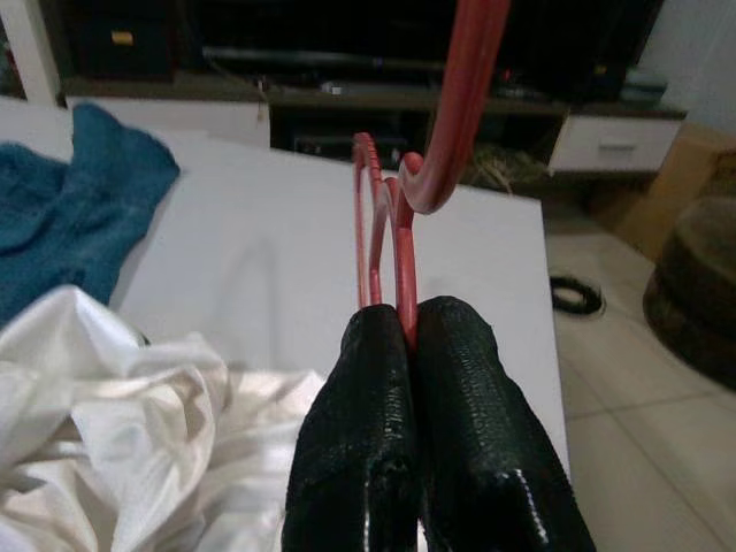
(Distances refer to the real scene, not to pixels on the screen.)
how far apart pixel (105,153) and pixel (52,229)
approx. 10.0 cm

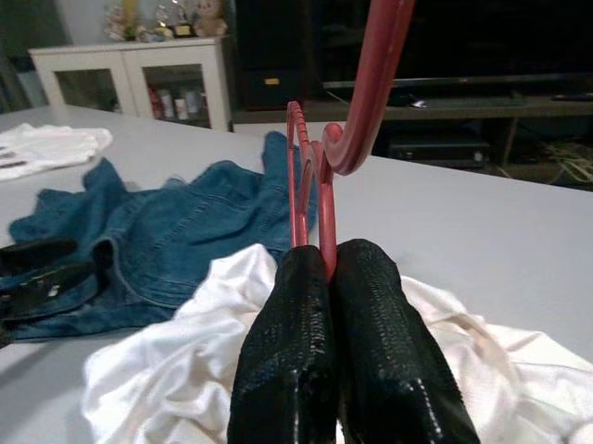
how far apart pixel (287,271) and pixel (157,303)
approx. 31.6 cm

